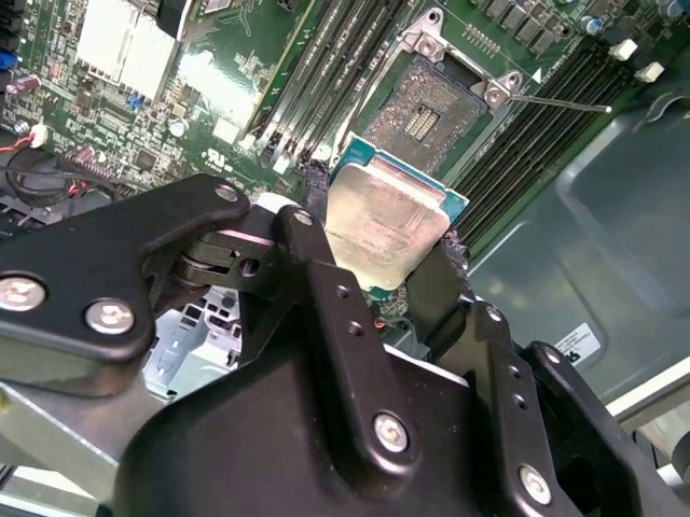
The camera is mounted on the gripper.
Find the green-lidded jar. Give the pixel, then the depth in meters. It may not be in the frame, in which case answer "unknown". unknown
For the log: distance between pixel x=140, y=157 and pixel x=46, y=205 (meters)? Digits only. 0.069
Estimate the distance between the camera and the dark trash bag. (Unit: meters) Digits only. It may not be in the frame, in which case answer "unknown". unknown
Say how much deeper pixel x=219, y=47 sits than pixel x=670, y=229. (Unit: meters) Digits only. 0.047
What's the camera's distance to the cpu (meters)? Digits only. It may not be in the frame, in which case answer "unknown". 0.141
